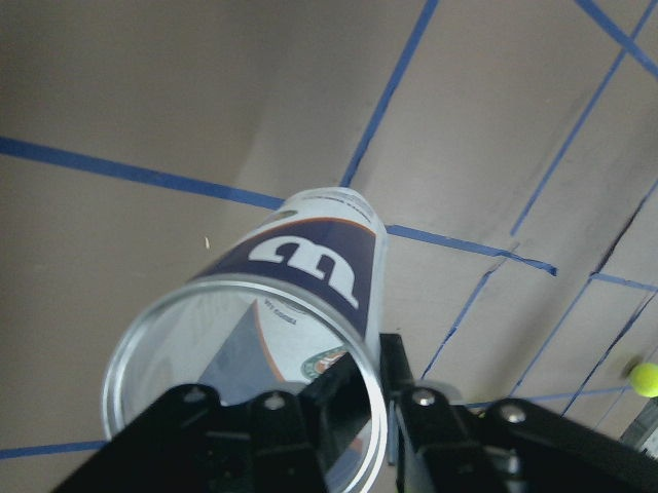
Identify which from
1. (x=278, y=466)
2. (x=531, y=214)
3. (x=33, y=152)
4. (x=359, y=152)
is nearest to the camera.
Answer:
(x=278, y=466)

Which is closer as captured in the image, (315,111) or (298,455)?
(298,455)

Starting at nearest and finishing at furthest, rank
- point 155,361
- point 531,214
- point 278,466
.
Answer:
point 278,466 → point 155,361 → point 531,214

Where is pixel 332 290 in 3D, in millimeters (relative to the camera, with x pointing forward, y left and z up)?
(141, 1, -13)

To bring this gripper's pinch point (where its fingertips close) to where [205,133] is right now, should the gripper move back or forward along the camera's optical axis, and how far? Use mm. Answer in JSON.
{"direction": "forward", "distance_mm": 100}

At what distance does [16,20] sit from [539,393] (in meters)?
0.78

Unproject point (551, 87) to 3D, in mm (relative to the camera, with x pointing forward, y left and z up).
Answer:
(379, -169, 124)

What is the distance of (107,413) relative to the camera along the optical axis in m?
0.15

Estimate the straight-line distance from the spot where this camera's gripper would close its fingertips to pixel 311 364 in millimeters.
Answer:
65

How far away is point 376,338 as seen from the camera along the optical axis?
14.3 cm

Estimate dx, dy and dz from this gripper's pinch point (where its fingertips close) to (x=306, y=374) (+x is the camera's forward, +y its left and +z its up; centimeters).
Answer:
(5.7, 2.5, -2.0)

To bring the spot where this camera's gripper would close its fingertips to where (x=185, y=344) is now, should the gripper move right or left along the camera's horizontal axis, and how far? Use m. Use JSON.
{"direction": "left", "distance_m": 0.068}

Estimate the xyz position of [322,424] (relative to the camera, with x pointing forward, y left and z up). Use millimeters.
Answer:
(108, 3, -40)

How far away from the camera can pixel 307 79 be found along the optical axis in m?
0.27

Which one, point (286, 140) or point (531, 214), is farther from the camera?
point (531, 214)

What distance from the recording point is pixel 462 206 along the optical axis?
404 millimetres

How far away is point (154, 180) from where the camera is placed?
25.9 centimetres

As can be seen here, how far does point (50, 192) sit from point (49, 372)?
4.78 inches

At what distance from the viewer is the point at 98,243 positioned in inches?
10.33

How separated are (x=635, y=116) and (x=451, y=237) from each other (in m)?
0.23

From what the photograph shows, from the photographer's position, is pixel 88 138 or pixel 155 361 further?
pixel 88 138

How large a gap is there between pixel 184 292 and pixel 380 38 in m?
0.21

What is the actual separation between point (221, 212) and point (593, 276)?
516 mm

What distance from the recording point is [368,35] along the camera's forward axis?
0.904ft

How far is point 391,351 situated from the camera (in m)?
0.14

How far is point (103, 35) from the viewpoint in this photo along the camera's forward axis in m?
0.21

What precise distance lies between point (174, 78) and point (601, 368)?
2.797ft
